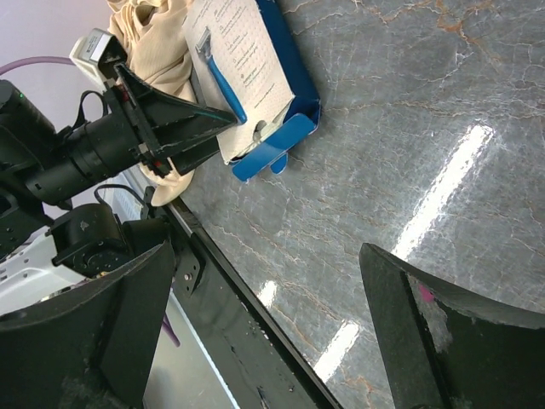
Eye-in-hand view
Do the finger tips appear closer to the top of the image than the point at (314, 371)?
yep
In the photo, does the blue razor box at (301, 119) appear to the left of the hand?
nope
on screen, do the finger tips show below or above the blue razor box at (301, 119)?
below
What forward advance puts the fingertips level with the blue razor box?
14.7 cm
